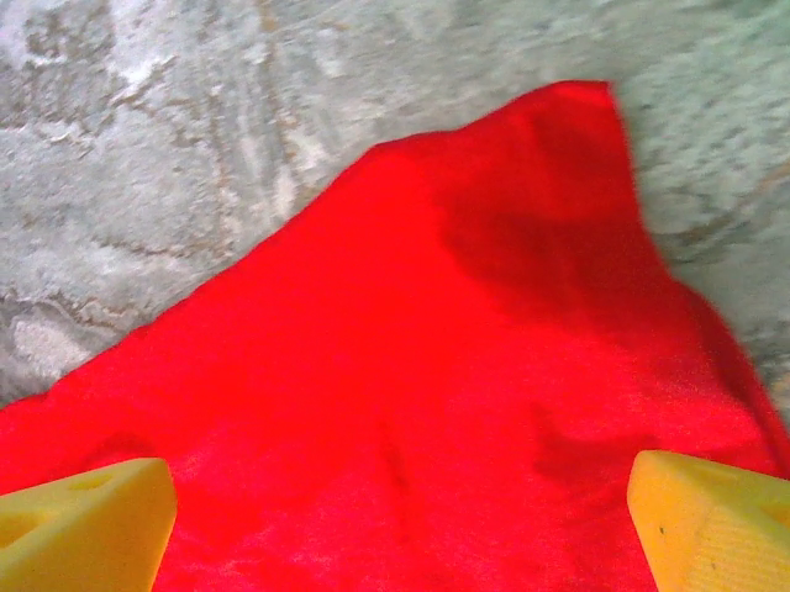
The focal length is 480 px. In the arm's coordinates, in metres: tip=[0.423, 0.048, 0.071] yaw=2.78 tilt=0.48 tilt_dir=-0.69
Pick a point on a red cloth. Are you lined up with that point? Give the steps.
Red cloth: at (410, 400)
Spot straight below the gripper: (475, 378)
Error right in the picture ≈ -0.022 m
Error up in the picture ≈ -0.015 m
Picture right, in the arm's axes = (cos(yaw), sin(yaw)) = (cos(2.78), sin(2.78)) = (-0.935, 0.354)
Picture up, in the arm's axes = (-sin(yaw), cos(yaw)) = (-0.354, -0.935)
Move = error right · picture right + error up · picture up = -0.022 · (-0.935, 0.354) + (-0.015) · (-0.354, -0.935) = (0.026, 0.006) m
Target = tip + move = (0.423, 0.048) + (0.026, 0.006) = (0.449, 0.054) m
Length of the move = √(0.026² + 0.006²) = 0.027 m
Lined up (within 0.02 m)? 0.027 ≥ 0.02, so no
